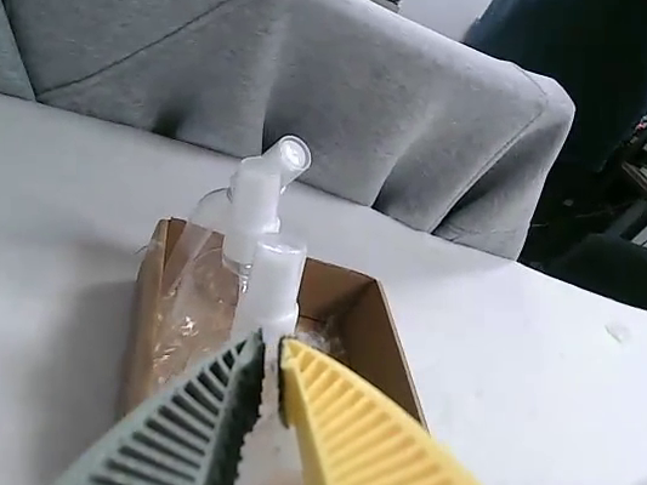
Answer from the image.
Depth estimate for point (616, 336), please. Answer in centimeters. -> 61.4
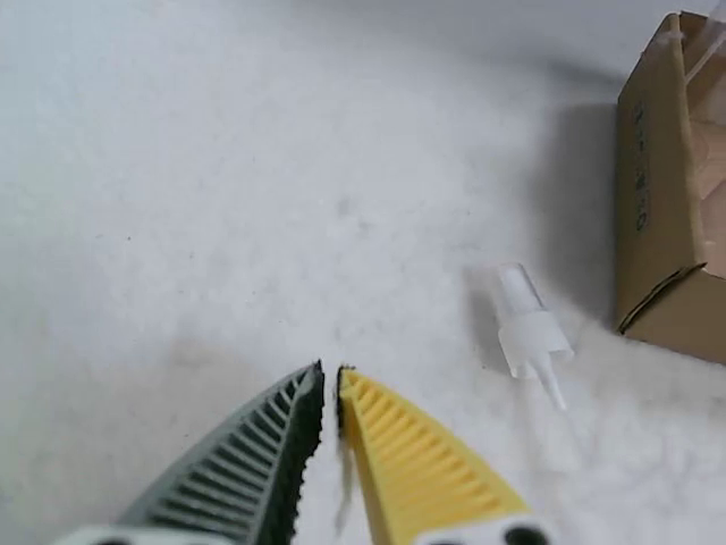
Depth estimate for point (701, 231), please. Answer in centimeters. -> 16.6
